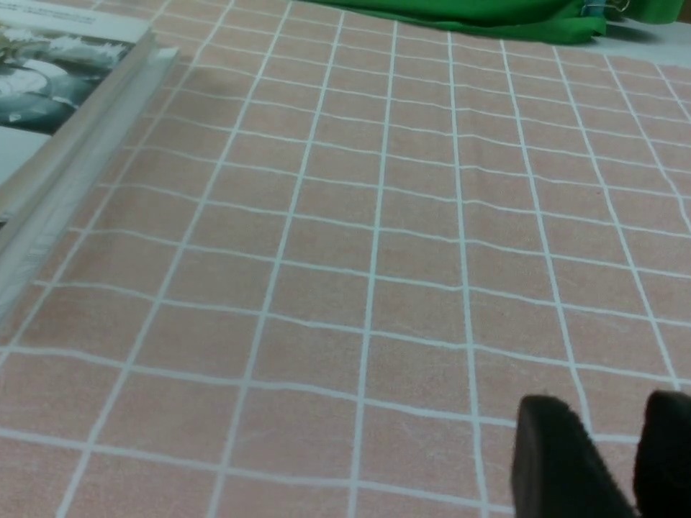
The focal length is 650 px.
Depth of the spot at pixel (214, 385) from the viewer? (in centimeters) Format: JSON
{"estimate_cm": 28.7}
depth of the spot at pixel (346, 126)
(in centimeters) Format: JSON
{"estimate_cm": 48.4}
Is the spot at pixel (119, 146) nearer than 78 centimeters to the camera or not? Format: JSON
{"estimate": true}
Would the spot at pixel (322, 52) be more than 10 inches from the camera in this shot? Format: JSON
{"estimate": true}
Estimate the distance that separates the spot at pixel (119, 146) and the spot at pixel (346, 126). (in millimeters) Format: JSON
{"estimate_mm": 159}
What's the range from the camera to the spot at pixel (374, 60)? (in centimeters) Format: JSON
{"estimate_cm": 58.3}
